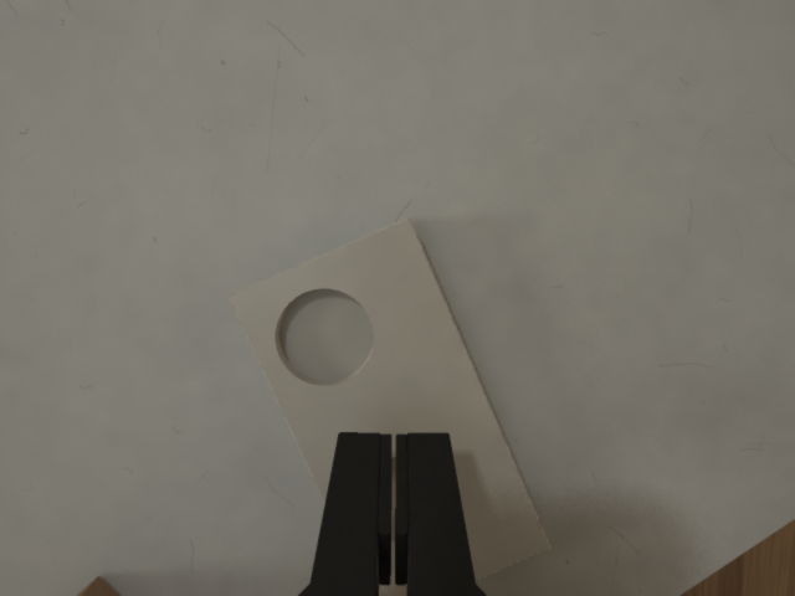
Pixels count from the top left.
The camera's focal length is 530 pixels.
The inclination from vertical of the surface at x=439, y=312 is 90°.
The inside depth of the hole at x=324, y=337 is 0.6 centimetres.
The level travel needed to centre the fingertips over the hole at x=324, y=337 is 3.1 centimetres.
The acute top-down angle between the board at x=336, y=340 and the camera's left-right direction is 67°.
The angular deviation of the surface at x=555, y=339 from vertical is 90°.
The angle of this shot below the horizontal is 85°.
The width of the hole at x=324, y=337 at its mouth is 2.6 centimetres.
